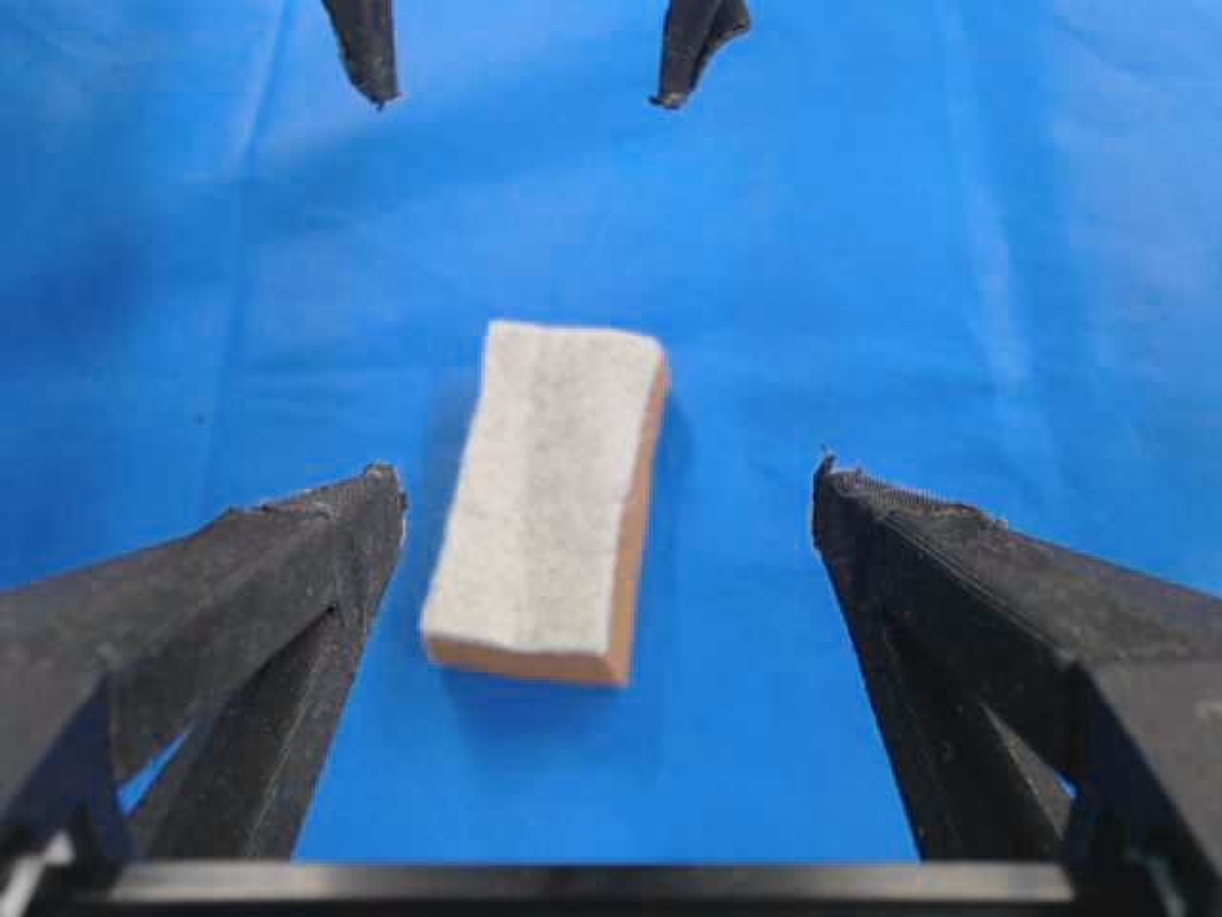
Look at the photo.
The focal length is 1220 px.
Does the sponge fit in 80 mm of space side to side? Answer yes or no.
Yes.
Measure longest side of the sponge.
I'd say 106 mm.
